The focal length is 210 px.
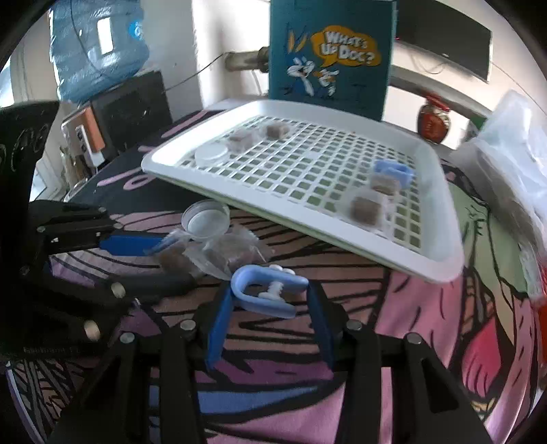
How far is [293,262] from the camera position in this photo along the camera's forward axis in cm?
14.9

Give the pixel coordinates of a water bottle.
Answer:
(95, 44)

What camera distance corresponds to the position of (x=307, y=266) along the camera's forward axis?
14.5 cm

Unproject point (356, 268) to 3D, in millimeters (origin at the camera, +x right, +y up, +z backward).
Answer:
(62, -27, -143)

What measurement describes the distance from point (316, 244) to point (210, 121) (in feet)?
0.734

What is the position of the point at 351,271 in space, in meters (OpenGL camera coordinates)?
(0.058, -0.029, -0.141)

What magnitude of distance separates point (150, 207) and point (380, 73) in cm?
43.5

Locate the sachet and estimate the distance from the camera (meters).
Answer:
[172,261], 0.132 meters

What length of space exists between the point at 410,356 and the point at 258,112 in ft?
1.237

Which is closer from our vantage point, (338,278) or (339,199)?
(338,278)

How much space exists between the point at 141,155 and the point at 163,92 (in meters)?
0.273

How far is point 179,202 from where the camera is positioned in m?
0.194

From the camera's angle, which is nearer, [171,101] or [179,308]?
[179,308]

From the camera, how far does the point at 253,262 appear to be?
13.9 cm

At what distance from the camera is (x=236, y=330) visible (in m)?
0.116

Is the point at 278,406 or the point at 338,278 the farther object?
the point at 338,278

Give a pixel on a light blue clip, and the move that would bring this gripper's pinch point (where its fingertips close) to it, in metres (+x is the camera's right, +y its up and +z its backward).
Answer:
[267, 276], offset (-0.003, 0.011, 0.013)

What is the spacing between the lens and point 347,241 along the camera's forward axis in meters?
0.115

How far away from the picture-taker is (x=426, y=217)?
0.159 m

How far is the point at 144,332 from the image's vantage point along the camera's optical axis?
0.362 ft
